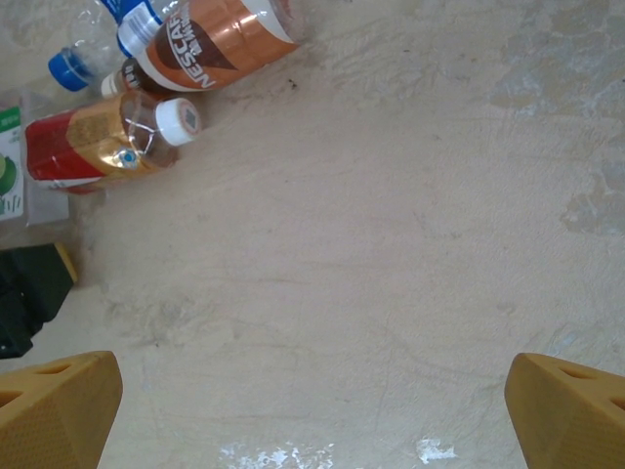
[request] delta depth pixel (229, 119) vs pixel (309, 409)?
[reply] around 1.7 inches
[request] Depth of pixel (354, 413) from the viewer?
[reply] around 9.5 inches
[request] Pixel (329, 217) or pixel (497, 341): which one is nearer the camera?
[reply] pixel (497, 341)
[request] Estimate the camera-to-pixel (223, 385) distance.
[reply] around 10.7 inches
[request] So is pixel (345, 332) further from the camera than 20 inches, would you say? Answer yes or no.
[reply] no
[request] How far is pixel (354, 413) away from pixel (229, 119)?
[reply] around 8.8 inches
